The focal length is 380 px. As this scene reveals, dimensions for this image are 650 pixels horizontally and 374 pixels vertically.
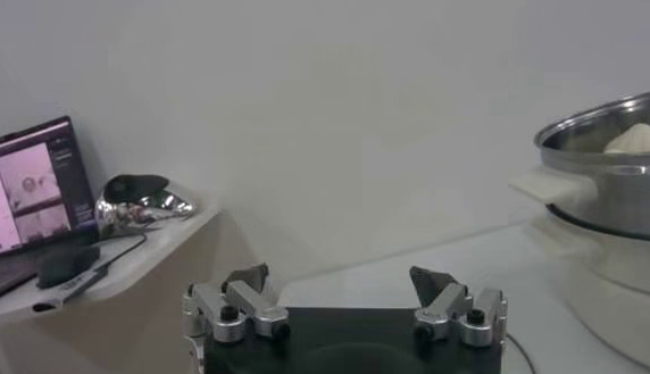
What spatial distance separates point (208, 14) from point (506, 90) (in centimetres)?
56.1

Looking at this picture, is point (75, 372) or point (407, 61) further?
point (75, 372)

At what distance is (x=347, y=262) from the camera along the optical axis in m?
0.768

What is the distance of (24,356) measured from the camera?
3.160 feet

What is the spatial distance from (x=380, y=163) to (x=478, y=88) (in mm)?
220

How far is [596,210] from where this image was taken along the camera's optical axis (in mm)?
328

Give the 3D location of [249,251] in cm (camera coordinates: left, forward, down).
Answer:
(16.0, 79.6, 13.7)

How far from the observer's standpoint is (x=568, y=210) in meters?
0.363

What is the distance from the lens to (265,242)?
2.577 feet

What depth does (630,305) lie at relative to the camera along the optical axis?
331mm

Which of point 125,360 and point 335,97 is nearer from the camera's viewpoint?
point 335,97

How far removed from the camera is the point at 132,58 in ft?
2.411

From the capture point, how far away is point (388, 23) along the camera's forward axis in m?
0.660

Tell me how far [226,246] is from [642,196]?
0.697 metres

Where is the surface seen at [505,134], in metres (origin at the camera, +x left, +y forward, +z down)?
(-0.327, 0.677, -0.095)

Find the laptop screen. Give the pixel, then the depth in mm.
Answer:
(19, 188), 794 mm

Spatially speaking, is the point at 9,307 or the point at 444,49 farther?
the point at 444,49

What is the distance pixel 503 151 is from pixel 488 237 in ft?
0.523
